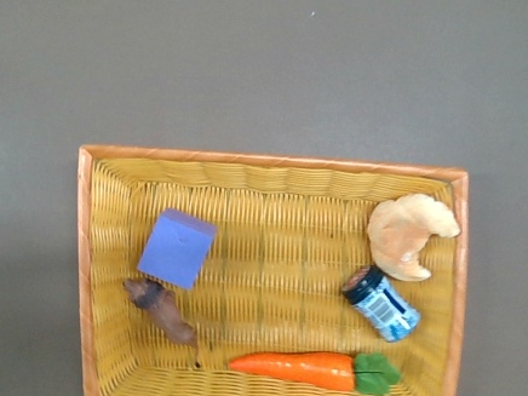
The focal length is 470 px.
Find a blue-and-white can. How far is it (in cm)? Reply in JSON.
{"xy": [380, 302], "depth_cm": 50.1}
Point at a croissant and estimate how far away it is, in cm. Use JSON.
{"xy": [411, 234], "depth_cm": 48.2}
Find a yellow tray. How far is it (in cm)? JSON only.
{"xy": [269, 161], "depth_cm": 46.5}
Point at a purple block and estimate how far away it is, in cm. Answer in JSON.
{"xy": [178, 250], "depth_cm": 47.7}
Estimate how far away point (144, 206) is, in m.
0.53
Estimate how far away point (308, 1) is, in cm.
51.3
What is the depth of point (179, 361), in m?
0.55
